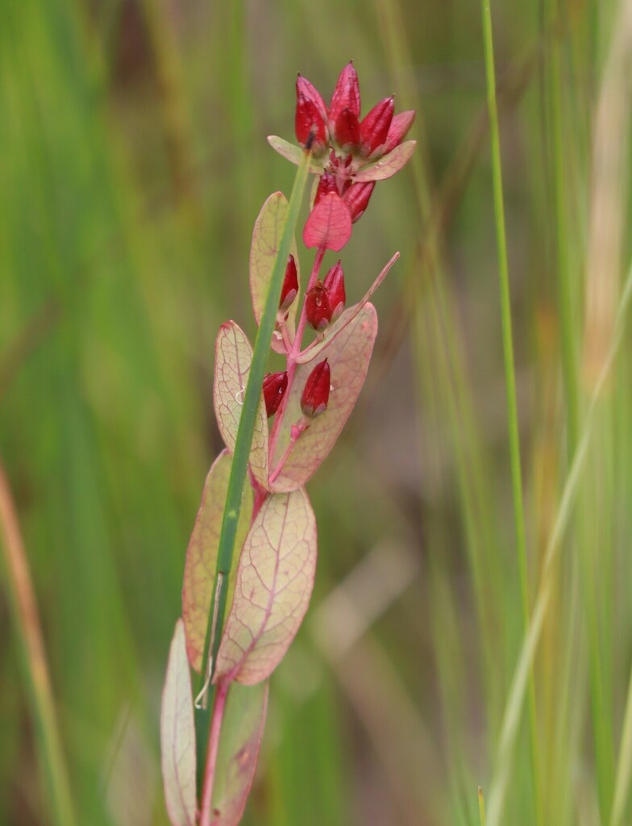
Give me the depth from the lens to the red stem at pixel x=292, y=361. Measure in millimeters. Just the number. 166
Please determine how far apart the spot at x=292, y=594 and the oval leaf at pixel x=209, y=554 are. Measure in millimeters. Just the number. 12
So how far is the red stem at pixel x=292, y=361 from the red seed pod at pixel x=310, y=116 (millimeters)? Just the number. 30
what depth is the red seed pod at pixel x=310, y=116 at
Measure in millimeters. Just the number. 157
